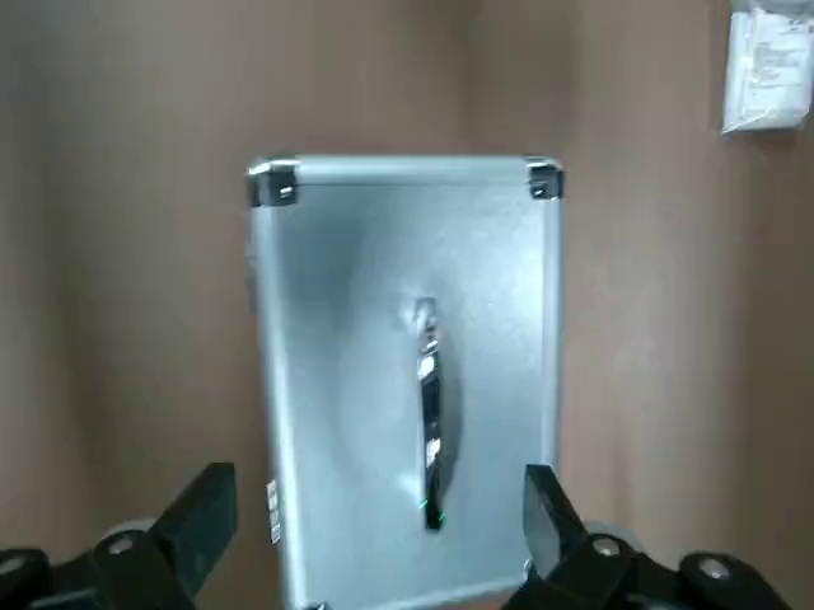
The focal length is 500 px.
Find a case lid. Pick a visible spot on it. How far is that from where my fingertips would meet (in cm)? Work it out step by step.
Where the fingertips would meet: at (383, 472), depth ≈ 15.6 cm
Case lid: at (356, 381), depth ≈ 24.2 cm
Ahead = object depth - fingertip depth = 24.2 - 15.6 = 8.6 cm
Right of the fingertips ≈ -1.7 cm
Down from the fingertips ≈ -1.6 cm
Straight-line distance = √(ahead² + right² + down²) = √(8.6² + (-1.7)² + (-1.6)²) = 8.9 cm
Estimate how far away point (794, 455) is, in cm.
53.2
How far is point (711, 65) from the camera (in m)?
0.438
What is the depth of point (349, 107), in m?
0.372
